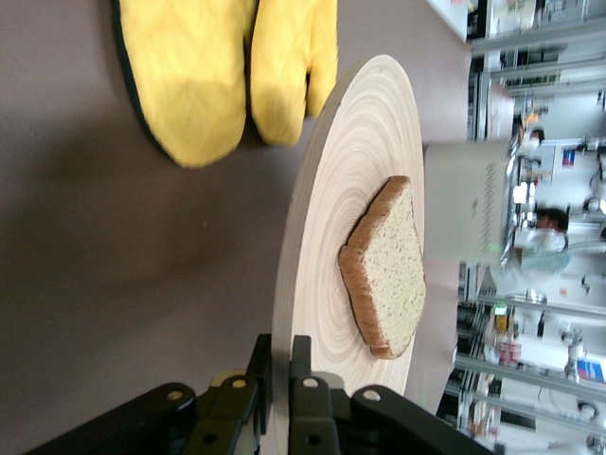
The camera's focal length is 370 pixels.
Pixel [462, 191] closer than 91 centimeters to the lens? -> Yep
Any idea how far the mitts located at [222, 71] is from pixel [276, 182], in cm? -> 12 centimeters
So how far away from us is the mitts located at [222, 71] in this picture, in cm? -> 26 centimeters
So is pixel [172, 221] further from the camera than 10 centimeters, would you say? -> Yep
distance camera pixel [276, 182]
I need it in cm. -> 35 centimeters
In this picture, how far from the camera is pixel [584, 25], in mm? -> 1045 millimeters
